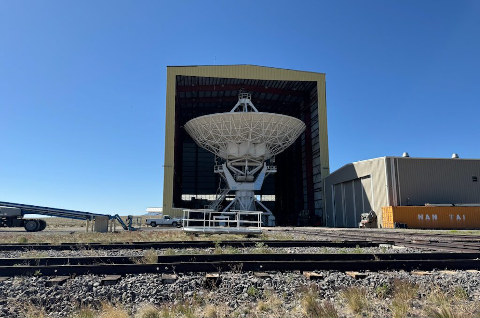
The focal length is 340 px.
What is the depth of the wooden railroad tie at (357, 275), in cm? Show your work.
Edge pixels: (345, 272), (366, 276)
Actual size ≈ 37.9 cm
Size in pixels = √((366 - 345)² + (276 - 272)²) = 21 px
Distance = focal length × actual size / size in pixels = 340 × 37.9 / 21 = 613.6 cm
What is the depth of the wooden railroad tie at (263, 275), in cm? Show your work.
Edge pixels: (253, 274), (270, 276)
Actual size ≈ 29.6 cm
Size in pixels = √((270 - 253)² + (276 - 274)²) = 17 px
Distance = focal length × actual size / size in pixels = 340 × 29.6 / 17 = 592.0 cm
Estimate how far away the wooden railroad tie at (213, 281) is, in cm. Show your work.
Edge pixels: (204, 281), (221, 281)
Actual size ≈ 27.9 cm
Size in pixels = 221 - 204 = 17 px
Distance = focal length × actual size / size in pixels = 340 × 27.9 / 17 = 558.0 cm
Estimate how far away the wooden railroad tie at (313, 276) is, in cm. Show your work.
Edge pixels: (304, 275), (323, 276)
Actual size ≈ 32.7 cm
Size in pixels = √((323 - 304)² + (276 - 275)²) = 19 px
Distance = focal length × actual size / size in pixels = 340 × 32.7 / 19 = 585.2 cm
